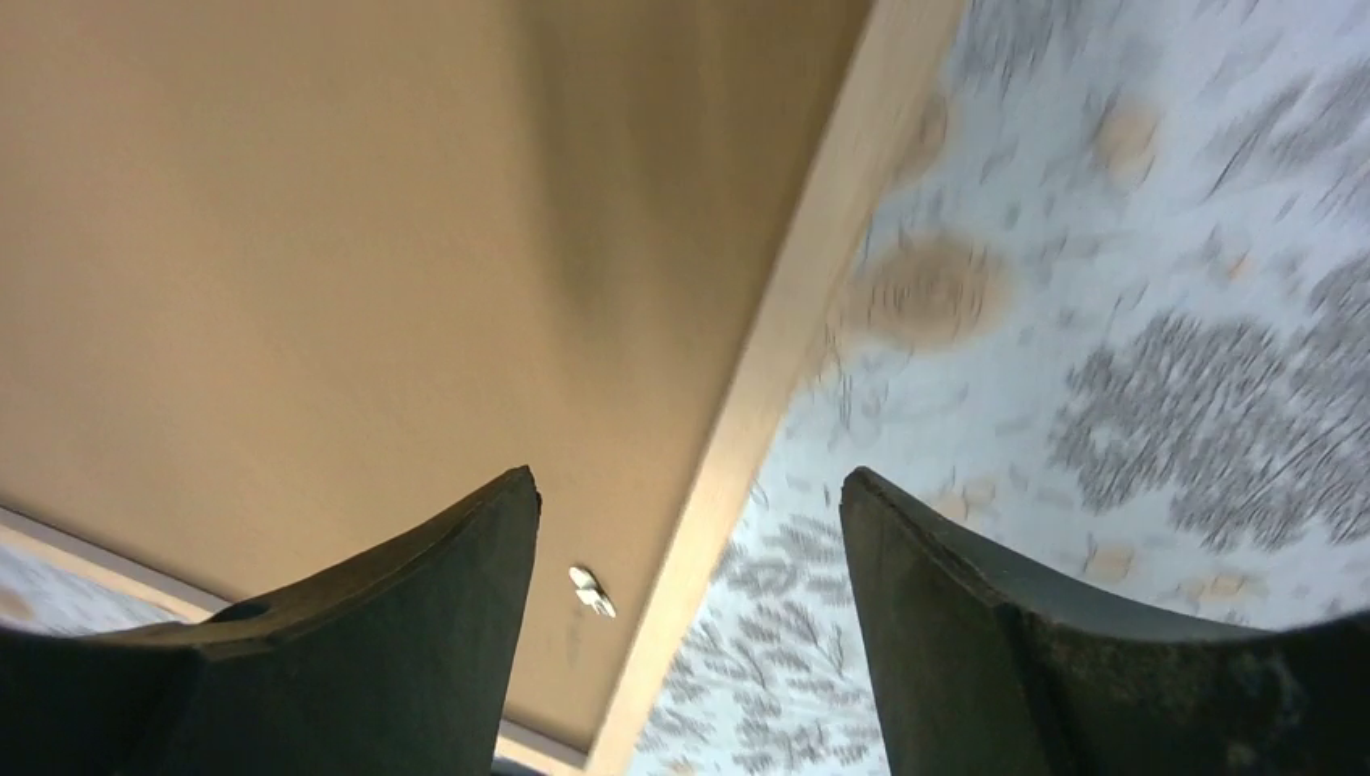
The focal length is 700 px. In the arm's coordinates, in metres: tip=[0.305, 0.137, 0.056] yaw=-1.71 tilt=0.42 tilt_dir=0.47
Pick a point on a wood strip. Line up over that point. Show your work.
Wood strip: at (815, 262)
Where the gripper would land: (730, 383)
Offset right in the picture ~ 0.018 m
Offset up in the picture ~ 0.035 m
Picture right, in the arm's axes = (cos(yaw), sin(yaw)) = (cos(-1.71), sin(-1.71)) = (-0.139, -0.990)
Picture up, in the arm's axes = (-sin(yaw), cos(yaw)) = (0.990, -0.139)
Move = offset right * picture right + offset up * picture up = 0.018 * (-0.139, -0.990) + 0.035 * (0.990, -0.139) = (0.032, -0.023) m
Goal = tip + move = (0.305, 0.137) + (0.032, -0.023) = (0.337, 0.114) m
Distance to move = sqrt(0.032**2 + (-0.023)**2) = 0.039 m
Lined up before moving (within 0.02 m)? 0.039 >= 0.02, so no
